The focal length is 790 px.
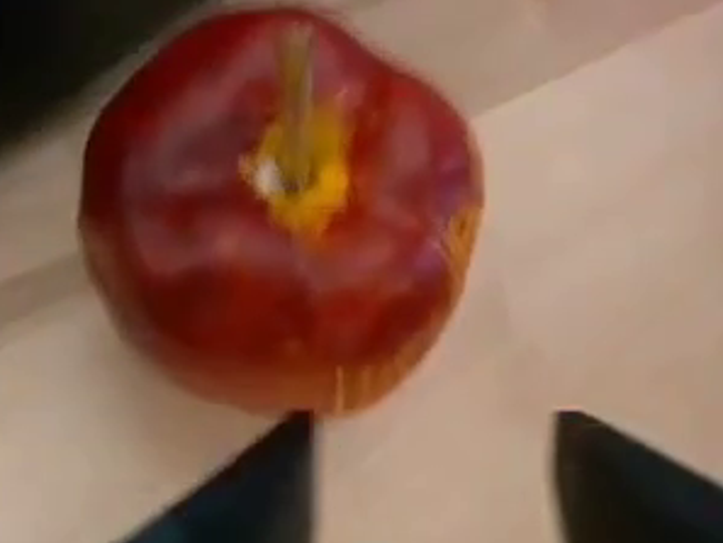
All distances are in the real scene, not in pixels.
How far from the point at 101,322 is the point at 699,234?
0.586 feet

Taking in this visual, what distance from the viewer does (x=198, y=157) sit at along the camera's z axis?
0.389 ft

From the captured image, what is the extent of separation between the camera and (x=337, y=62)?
125 millimetres

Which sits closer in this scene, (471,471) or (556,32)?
(471,471)

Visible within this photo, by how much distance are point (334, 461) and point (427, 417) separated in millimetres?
27

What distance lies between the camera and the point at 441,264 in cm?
12.1

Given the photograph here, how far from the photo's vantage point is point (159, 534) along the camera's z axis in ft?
0.224

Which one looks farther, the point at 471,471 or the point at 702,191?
the point at 702,191

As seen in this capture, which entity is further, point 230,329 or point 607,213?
point 607,213

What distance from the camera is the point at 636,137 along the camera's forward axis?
0.252 meters

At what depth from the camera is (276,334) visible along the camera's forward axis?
0.113 m

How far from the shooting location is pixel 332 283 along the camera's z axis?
0.112 meters

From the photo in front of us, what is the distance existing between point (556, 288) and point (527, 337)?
0.018 meters

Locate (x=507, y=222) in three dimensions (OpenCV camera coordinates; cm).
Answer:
(4.2, -1.4, 22.8)

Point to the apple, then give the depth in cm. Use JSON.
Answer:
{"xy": [281, 213], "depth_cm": 11.4}

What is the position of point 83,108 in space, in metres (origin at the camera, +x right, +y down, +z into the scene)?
(-0.072, -0.042, 0.206)

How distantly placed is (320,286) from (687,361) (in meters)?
0.155

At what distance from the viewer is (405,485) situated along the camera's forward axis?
0.192 m
